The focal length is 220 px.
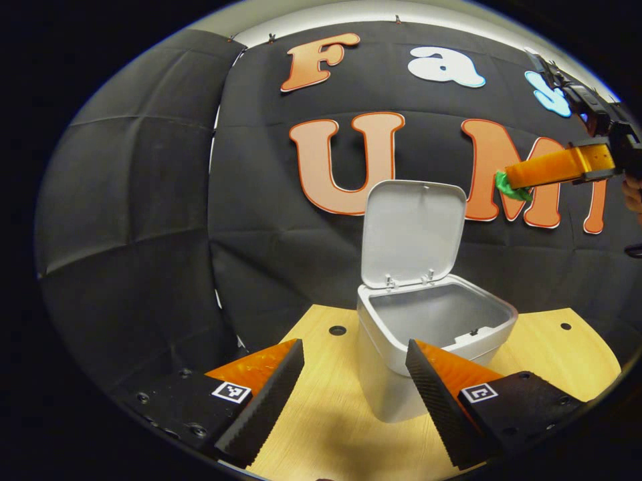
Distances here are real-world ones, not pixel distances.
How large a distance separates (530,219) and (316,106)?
0.724 metres

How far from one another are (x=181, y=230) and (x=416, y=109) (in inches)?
30.76

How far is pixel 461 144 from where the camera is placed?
1.341 feet

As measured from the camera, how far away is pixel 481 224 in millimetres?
456

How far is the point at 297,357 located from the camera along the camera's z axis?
4.84 inches

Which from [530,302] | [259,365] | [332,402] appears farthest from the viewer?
[530,302]

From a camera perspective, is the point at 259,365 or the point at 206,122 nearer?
the point at 259,365

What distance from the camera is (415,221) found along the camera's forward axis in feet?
1.110

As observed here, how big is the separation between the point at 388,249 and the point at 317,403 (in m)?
0.437

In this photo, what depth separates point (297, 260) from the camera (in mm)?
719

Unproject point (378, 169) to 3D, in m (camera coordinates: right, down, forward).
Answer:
(0.142, -0.208, 0.506)

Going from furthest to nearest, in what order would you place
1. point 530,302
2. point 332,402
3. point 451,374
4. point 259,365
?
point 530,302, point 332,402, point 259,365, point 451,374

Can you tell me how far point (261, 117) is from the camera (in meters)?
0.573

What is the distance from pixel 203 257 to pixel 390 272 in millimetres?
627

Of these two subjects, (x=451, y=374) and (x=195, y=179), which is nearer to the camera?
(x=451, y=374)

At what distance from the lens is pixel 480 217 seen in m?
0.445

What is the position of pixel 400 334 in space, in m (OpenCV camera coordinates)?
(0.172, 0.242, 0.418)

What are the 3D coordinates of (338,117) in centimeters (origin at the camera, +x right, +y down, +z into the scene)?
(3.4, -39.0, 50.6)

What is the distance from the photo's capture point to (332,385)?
1.398ft

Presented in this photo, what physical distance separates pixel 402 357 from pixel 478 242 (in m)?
0.473

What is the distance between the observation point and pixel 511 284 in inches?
18.85

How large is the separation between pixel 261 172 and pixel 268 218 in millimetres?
165

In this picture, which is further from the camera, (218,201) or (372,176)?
(218,201)
